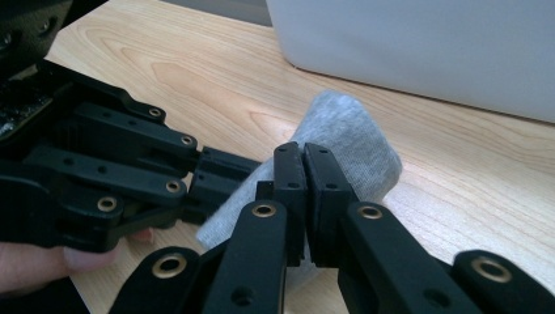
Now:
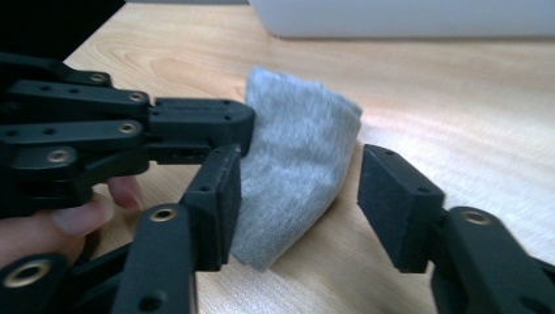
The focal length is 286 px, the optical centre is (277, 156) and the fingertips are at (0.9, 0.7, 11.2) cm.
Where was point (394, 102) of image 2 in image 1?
[411, 158]
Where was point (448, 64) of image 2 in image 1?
[462, 130]
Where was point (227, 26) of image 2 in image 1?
[239, 43]
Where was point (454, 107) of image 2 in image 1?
[467, 174]
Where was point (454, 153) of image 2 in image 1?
[468, 219]
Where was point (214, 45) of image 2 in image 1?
[224, 60]
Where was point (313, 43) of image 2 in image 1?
[332, 81]
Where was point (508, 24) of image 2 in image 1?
[520, 105]
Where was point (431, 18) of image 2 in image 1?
[452, 86]
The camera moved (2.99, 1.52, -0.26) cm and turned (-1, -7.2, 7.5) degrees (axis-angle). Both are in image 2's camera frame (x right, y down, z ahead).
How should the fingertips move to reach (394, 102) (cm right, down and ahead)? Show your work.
In image 1: (411, 158)
Lens distortion: small
With the camera's turn undone = (411, 158) rotated by (1, 7.2, -7.5) degrees = (457, 132)
Parallax in x = 457 − 394 = 63 px
Pixels from centre = 457 − 277 = 180 px
Depth = (focal length × move right − pixels from centre × move ahead) / parallax = (286 × 2.99 − 180 × (-0.26)) / 63 = (855.14 − (-46.8)) / 63 = 901.94 / 63 = 14.3 cm
Right of the camera = (x − centre x) × depth / focal length = (394 − 277) × 14.3 / 286 = 5.9 cm
Down from the camera = (y − centre y) × depth / focal length = (102 − 156) × 14.3 / 286 = -2.7 cm
Offset = (right, down, depth) − fingertips = (5.9, -2.7, 14.3) − (0.9, 0.7, 11.2) = (5.0, -3.4, 3.1) cm
Between the fingers? no
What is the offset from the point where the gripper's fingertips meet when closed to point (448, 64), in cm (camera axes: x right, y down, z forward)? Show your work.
In image 1: (462, 130)
Lens distortion: small
With the camera's turn undone = (462, 130) rotated by (1, 7.2, -7.5) degrees = (512, 93)
Parallax in x = 512 − 448 = 64 px
Pixels from centre = 512 − 277 = 235 px
Depth = (focal length × move right − pixels from centre × move ahead) / parallax = (286 × 2.99 − 235 × (-0.26)) / 64 = (855.14 − (-61.1)) / 64 = 916.24 / 64 = 14.3 cm
Right of the camera ≈ 8.7 cm
Down from the camera ≈ -4.7 cm
Offset = (right, down, depth) − fingertips = (8.7, -4.7, 14.3) − (0.9, 0.7, 11.2) = (7.8, -5.4, 3.1) cm
Between the fingers? no
